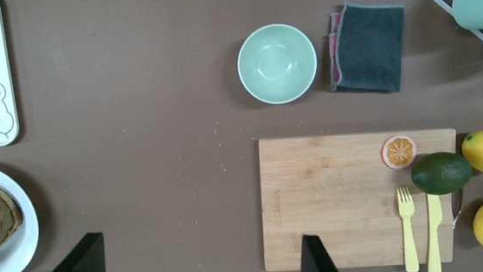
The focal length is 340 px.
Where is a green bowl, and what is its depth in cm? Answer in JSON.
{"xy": [276, 61], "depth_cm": 54.8}
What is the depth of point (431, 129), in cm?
55.8
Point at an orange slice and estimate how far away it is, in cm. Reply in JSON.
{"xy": [400, 147], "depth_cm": 55.7}
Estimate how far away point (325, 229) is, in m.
0.58
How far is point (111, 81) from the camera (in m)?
0.57
